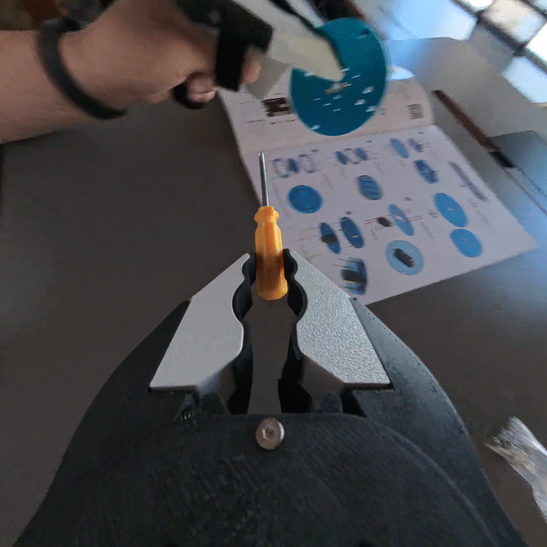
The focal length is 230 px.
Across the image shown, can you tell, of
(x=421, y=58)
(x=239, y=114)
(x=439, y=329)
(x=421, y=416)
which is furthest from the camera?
(x=421, y=58)

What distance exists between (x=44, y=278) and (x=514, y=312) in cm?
43.3

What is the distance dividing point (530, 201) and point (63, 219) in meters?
0.529

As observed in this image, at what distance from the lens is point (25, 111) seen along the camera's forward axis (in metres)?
0.220

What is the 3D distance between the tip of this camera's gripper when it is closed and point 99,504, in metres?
0.128

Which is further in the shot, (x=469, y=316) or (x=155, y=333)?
(x=469, y=316)

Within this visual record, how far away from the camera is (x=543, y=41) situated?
2268 mm

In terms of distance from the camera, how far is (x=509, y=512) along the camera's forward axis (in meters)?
0.161

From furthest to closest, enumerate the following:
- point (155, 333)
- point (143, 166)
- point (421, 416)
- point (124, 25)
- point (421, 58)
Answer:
point (421, 58) → point (143, 166) → point (124, 25) → point (155, 333) → point (421, 416)

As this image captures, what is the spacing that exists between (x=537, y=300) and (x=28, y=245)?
48.9 cm

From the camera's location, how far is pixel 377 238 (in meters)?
0.245

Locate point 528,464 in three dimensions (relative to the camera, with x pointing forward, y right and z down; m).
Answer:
(0.162, 0.179, 0.135)

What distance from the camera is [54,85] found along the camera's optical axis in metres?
0.198

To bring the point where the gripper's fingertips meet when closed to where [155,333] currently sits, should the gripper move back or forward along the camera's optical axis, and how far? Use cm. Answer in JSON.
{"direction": "back", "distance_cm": 7.4}

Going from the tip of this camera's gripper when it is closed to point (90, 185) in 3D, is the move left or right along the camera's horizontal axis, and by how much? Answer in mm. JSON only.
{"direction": "left", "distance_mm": 187}

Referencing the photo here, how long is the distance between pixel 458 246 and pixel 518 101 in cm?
35.9

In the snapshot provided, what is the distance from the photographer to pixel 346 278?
0.223 meters

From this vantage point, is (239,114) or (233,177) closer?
(233,177)

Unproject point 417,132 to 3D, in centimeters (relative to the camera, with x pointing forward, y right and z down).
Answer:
(32.1, 20.2, -19.7)

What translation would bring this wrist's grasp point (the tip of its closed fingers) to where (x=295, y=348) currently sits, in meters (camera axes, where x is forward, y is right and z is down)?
(-0.079, 0.009, 0.037)

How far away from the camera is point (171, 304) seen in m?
0.198

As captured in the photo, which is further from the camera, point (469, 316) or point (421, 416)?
point (469, 316)

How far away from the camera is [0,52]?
0.192 meters

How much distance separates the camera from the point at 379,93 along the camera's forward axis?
0.622 ft

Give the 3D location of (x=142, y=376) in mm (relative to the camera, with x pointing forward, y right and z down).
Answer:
(66, -38, 30)

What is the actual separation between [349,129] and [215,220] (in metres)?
0.156

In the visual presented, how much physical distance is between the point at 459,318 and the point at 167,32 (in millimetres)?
330
